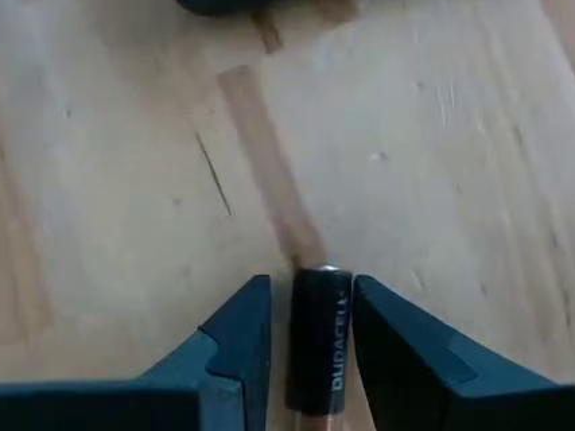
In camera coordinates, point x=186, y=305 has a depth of 115 millimetres.
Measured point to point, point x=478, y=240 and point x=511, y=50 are 53 millimetres apart.
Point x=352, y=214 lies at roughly 116 millimetres from the camera.
